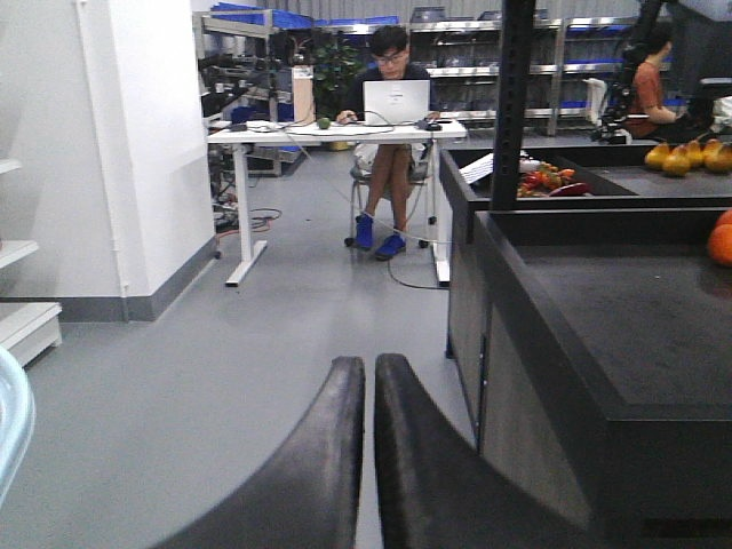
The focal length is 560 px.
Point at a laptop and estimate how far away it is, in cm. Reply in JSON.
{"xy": [397, 102], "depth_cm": 283.3}
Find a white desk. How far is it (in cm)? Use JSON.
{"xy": [333, 130], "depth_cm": 273.5}
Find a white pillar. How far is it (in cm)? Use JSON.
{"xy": [138, 150], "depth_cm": 239.3}
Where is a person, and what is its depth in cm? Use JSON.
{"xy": [389, 69], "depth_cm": 319.8}
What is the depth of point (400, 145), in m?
3.136
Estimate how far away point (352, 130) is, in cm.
270.7
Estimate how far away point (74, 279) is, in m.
2.468
